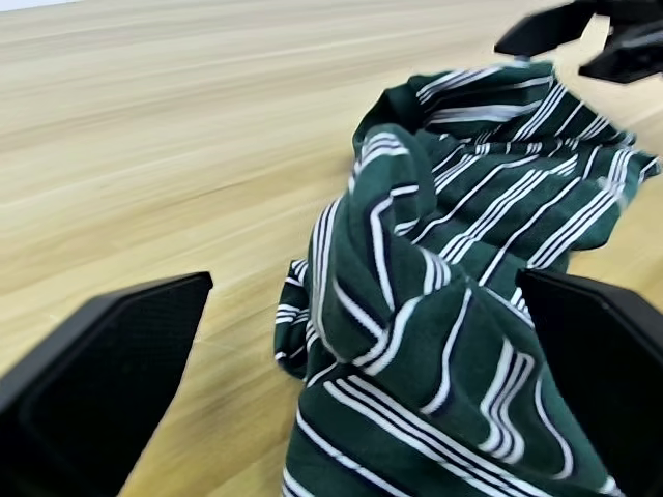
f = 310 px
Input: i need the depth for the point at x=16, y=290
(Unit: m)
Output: Close to 0.154 meters.
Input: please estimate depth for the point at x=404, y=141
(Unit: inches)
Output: About 5.5 inches from the camera.
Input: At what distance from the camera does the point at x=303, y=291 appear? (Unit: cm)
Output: Roughly 14.8 centimeters.
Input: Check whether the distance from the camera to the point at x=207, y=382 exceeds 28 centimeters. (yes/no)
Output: No
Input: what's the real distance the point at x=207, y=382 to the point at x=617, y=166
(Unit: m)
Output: Somewhere around 0.279 meters.
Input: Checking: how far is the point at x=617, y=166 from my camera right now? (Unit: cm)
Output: The point at x=617, y=166 sits about 21.0 centimeters away.
